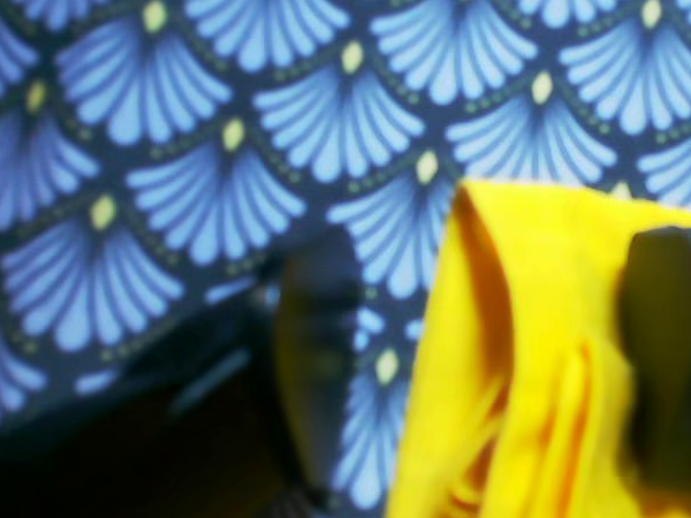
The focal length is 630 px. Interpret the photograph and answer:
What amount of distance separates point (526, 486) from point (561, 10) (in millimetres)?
93

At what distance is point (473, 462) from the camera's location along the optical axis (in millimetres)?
94

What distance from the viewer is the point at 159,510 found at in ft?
0.234

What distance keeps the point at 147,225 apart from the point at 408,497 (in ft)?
0.238

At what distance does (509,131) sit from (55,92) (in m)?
0.089

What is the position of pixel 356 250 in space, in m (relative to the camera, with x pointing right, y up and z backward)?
(0.003, 0.001, -0.122)

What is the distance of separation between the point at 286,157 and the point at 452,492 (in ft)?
0.233

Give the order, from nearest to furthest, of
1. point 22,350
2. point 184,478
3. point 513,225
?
point 184,478 → point 513,225 → point 22,350

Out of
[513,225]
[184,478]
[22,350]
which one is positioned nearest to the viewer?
[184,478]

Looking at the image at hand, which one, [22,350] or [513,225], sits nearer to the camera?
[513,225]

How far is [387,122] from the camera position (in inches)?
4.98

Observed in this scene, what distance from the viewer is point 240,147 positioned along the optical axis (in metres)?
0.131

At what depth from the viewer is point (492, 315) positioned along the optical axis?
0.335ft

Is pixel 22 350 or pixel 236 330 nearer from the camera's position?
pixel 236 330

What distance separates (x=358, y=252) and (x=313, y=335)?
0.101 ft

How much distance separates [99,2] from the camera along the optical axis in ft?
0.468

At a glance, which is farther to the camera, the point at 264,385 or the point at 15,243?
the point at 15,243

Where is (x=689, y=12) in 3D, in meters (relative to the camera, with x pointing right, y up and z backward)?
(0.069, 0.051, -0.118)

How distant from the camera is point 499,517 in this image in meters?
0.087

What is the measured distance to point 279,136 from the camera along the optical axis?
0.130m

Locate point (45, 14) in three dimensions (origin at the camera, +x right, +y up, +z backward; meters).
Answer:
(-0.057, 0.048, -0.145)

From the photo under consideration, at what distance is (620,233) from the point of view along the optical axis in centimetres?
10.4
